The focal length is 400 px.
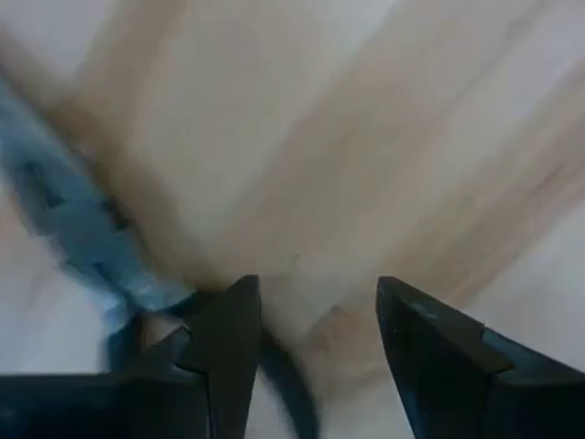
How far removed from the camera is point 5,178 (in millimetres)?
95

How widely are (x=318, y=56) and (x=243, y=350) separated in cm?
7.0

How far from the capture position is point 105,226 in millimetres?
100

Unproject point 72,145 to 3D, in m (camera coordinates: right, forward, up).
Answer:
(-0.055, 0.097, 0.018)

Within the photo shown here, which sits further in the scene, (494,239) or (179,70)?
(494,239)

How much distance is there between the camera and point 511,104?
0.352 ft

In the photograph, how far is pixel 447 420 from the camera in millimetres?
70

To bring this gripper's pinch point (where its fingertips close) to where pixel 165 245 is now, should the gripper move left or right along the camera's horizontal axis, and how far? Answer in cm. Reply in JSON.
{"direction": "left", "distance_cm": 4.4}

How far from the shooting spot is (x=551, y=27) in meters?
0.100

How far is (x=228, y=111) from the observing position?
98 millimetres

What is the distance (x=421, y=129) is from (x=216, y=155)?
0.181 feet

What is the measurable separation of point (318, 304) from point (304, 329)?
0.011m

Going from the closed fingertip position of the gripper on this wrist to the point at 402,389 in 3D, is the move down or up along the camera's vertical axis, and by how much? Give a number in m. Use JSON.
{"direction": "down", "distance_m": 0.018}

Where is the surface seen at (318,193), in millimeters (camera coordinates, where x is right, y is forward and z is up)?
(7, 111, 7)

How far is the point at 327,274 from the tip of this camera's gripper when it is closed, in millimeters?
13

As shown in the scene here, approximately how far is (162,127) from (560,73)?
0.344 feet

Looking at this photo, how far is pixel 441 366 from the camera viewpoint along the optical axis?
7.1 cm

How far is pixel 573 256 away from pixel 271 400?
11.3 cm

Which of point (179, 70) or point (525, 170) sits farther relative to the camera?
point (525, 170)

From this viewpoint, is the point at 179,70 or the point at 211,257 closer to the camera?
the point at 179,70

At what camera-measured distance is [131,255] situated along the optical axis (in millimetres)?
106

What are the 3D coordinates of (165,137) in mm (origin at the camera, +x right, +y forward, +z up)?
(-32, 99, 21)

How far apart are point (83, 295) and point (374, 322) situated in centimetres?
9.2

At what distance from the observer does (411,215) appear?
0.117 meters

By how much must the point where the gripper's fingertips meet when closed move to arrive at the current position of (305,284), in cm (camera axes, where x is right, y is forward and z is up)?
(-0.4, 1.3, 0.0)
